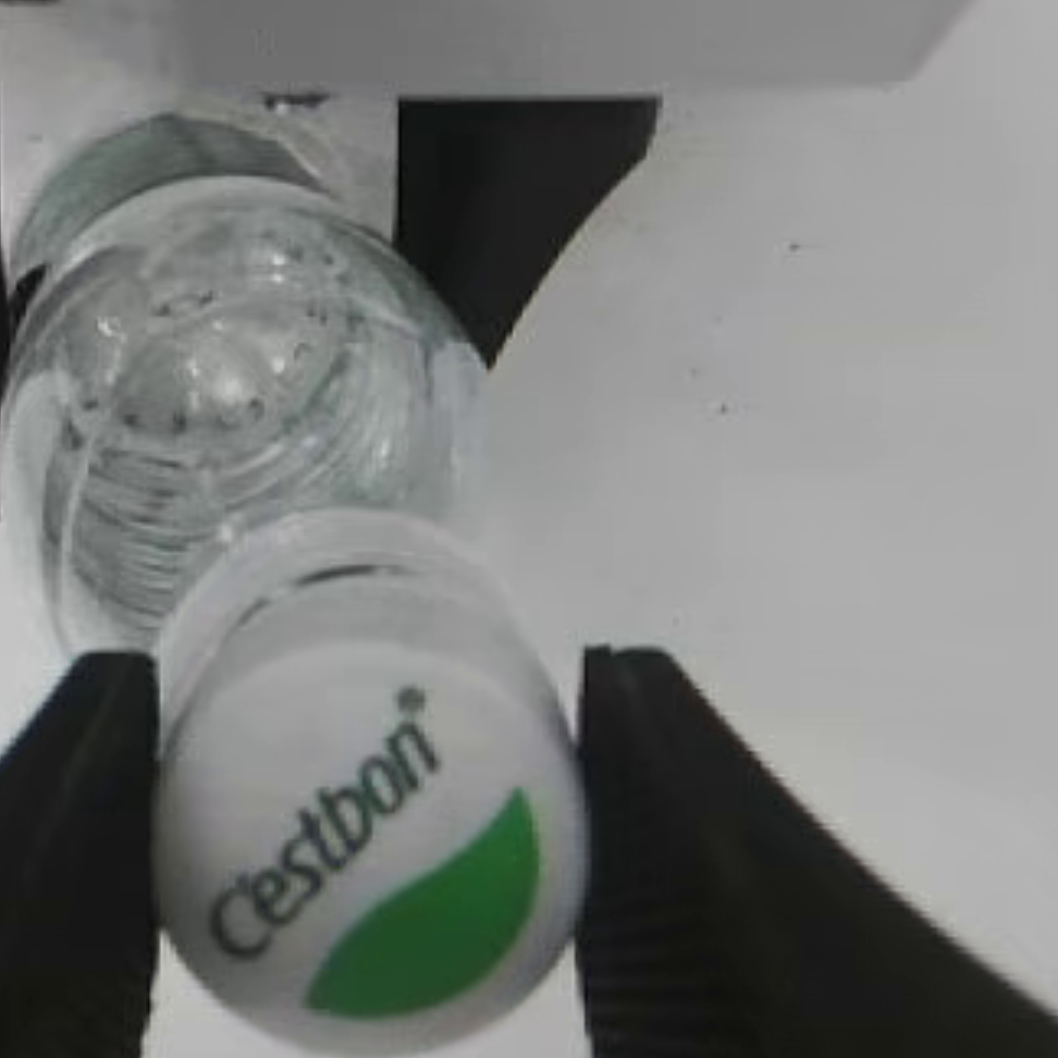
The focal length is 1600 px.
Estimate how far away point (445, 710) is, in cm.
10.7
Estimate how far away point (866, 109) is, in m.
0.294
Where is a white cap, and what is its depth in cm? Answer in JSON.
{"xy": [370, 801], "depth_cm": 10.8}
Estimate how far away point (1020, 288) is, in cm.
31.0
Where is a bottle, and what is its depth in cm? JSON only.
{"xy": [240, 393], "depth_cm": 16.5}
